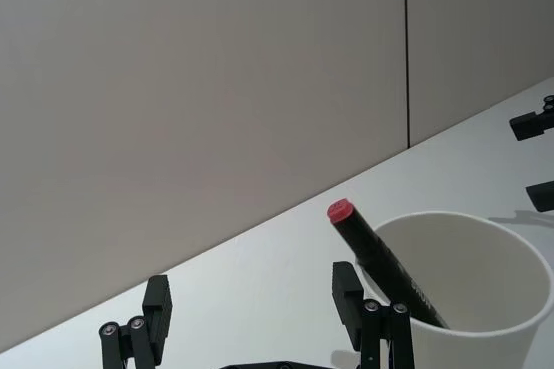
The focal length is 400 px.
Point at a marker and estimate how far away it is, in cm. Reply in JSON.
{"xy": [375, 256], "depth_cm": 19.6}
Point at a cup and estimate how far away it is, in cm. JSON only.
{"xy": [481, 274], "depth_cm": 22.5}
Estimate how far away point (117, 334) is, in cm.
14.8
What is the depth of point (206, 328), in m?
0.333
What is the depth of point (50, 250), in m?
0.336
